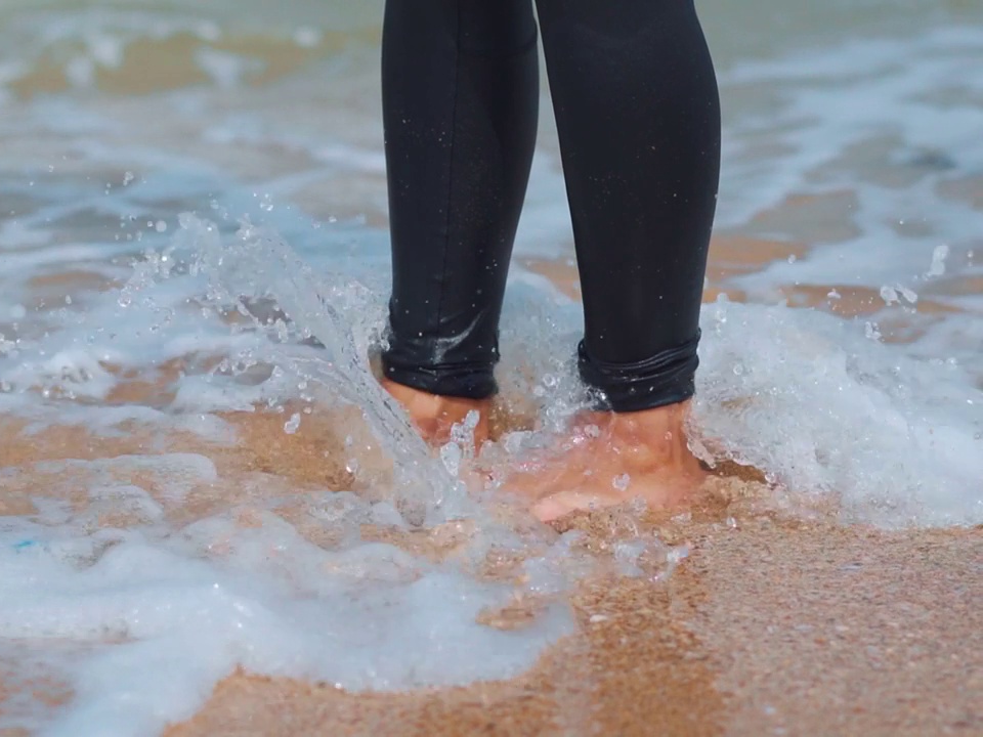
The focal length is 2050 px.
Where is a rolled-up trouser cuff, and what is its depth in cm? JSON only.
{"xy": [642, 378], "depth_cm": 166.1}
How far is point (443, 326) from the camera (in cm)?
175.0
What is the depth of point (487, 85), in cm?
169.5
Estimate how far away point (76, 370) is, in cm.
206.5
